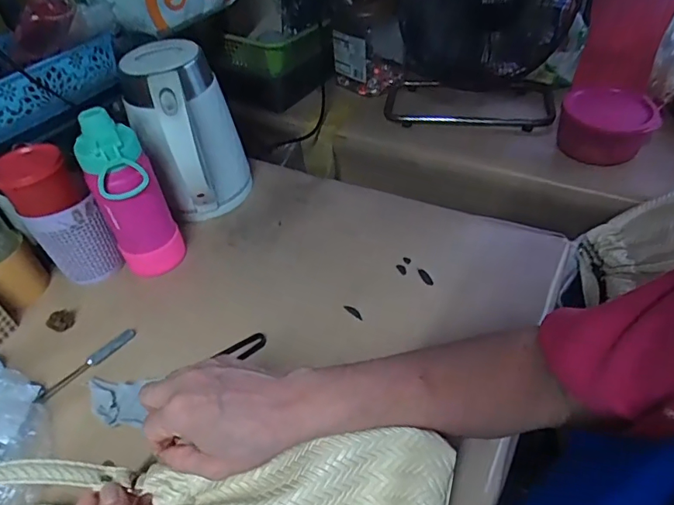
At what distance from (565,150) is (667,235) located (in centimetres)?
21.7

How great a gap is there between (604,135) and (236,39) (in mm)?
633

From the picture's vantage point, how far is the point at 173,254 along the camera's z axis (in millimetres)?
640

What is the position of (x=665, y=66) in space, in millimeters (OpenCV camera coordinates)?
(559, -317, 853)

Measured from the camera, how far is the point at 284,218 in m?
0.684

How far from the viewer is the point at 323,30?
0.917m

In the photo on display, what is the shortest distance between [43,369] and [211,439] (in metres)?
0.329

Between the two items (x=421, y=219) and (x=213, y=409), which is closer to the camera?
(x=213, y=409)

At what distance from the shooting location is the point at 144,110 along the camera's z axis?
1.971 ft

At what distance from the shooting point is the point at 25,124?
592mm

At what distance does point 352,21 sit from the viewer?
88.7cm

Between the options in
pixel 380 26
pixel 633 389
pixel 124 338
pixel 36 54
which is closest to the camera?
pixel 633 389

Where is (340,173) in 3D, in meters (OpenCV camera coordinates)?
(0.007, -0.149, 0.923)

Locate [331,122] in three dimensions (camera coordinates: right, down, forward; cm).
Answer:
(-1.1, -24.5, 92.1)

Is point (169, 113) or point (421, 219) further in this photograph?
point (421, 219)

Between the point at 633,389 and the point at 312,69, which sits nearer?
the point at 633,389

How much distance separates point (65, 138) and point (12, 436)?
15.09 inches

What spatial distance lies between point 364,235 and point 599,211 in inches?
15.30

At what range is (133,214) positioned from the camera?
0.568 meters

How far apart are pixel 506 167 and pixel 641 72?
0.311m

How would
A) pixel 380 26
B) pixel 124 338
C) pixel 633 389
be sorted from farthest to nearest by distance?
pixel 380 26, pixel 124 338, pixel 633 389

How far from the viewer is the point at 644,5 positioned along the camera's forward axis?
75.5 cm

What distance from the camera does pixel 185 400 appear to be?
1.077 feet
